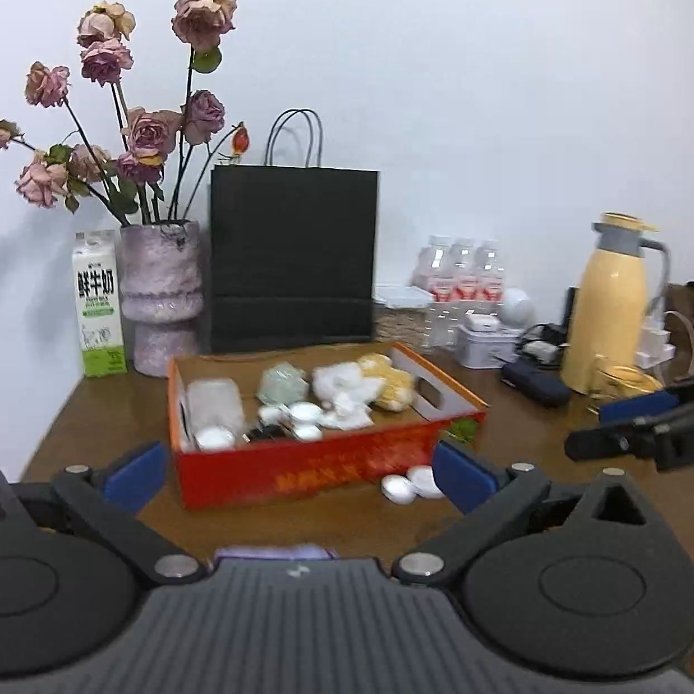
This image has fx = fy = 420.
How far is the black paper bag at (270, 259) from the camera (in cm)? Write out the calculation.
Physical size ≈ 24.4 cm
Opposite edges: (210, 258), (373, 262)
Apparent size = √((373 − 210)² + (262 − 258)²) = 163 px
Depth = focal length × physical size ÷ apparent size = 420 × 24.4 ÷ 163 = 62.9 cm
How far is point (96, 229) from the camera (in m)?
0.643
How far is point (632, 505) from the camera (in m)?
0.064
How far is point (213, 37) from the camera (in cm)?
35.6
